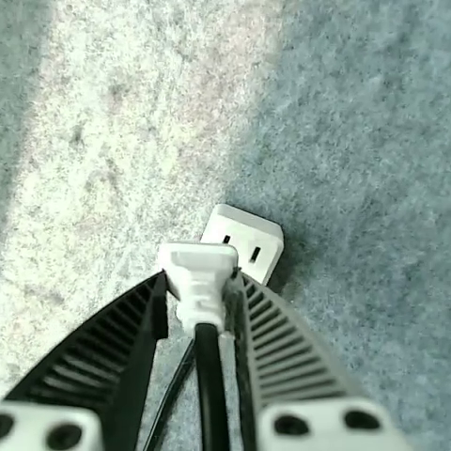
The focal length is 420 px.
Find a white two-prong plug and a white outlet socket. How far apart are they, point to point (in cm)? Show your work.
White two-prong plug: at (198, 272), depth ~ 12.7 cm
White outlet socket: at (243, 244), depth ~ 15.8 cm
Gap in the image plane ~ 1.8 cm
Depth gap = 15.8 - 12.7 = 3.1 cm
Straight-line distance = sqrt(gap in the image plane**2 + depth gap**2) = sqrt(1.8**2 + 3.1**2) = 3.6 cm
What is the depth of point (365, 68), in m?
0.157
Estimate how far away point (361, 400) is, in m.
0.079
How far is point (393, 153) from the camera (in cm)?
16.2
